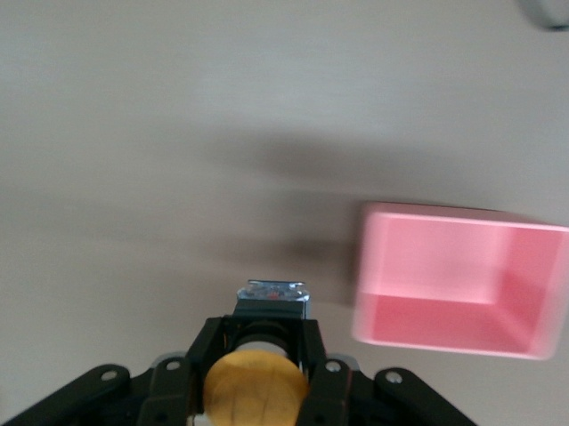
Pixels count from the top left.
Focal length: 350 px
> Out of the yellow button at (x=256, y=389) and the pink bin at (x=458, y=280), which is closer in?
yellow button
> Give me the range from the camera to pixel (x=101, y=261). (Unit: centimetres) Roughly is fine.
34
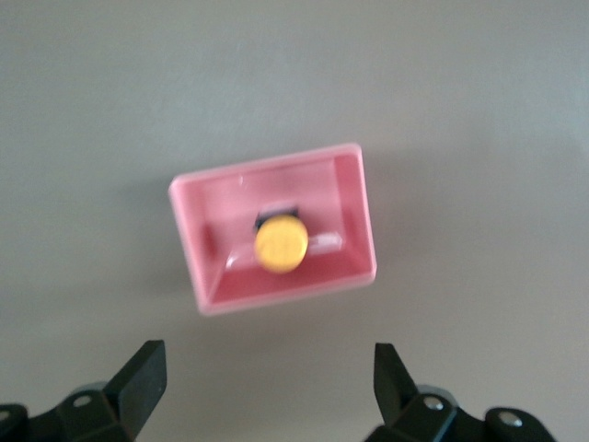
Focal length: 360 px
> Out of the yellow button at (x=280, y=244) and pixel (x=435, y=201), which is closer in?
yellow button at (x=280, y=244)
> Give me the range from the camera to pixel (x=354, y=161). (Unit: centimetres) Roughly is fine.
27
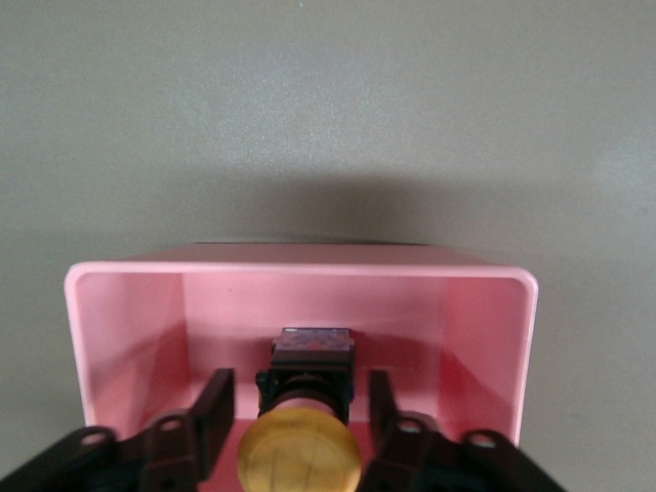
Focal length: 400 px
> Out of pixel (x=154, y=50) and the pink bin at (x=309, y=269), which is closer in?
pink bin at (x=309, y=269)
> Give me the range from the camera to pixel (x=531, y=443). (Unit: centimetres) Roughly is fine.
21
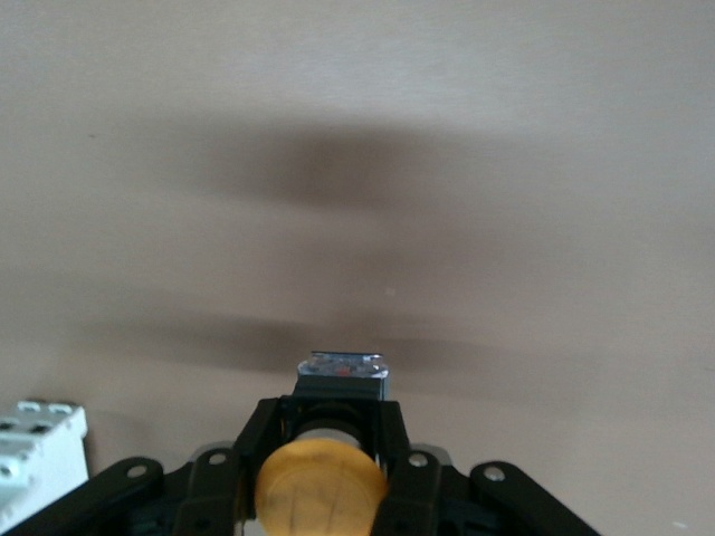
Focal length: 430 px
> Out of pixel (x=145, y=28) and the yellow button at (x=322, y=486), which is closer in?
yellow button at (x=322, y=486)
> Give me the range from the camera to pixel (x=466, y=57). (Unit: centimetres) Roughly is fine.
18
